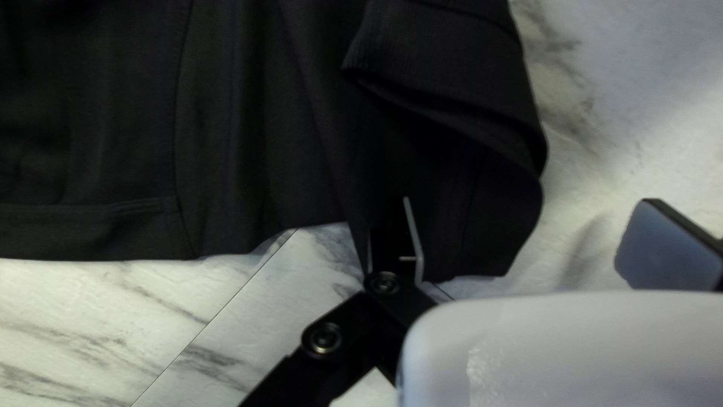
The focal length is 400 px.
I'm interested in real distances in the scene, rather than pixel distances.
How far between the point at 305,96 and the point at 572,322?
13.4 cm

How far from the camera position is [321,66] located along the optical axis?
0.156m

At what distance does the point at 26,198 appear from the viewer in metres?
0.193

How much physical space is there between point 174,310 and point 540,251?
201mm

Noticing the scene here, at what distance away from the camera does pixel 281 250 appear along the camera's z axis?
206mm

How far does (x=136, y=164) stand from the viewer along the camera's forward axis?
0.183 meters

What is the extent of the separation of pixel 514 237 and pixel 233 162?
0.134 metres

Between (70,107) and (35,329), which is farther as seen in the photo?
(35,329)

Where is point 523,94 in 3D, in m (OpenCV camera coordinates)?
(0.064, -0.042, 0.150)

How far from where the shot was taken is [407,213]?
0.131m

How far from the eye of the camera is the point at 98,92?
6.65 inches

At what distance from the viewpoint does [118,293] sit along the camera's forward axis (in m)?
0.222

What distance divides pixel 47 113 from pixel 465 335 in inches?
7.66

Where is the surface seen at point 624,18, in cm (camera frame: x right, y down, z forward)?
(10.4, -7.1, 15.2)

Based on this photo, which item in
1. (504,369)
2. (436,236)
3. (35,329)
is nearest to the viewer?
(504,369)

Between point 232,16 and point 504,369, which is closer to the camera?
point 504,369

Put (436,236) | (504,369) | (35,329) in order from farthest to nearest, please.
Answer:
(35,329), (436,236), (504,369)

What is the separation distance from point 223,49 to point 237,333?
157 mm

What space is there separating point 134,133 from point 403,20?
0.125 m

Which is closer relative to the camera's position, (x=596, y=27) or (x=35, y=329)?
(x=596, y=27)

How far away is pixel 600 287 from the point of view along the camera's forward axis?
0.684 feet

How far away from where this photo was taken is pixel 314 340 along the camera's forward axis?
0.301 ft

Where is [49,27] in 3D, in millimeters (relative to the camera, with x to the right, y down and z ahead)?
(-121, -71, 158)
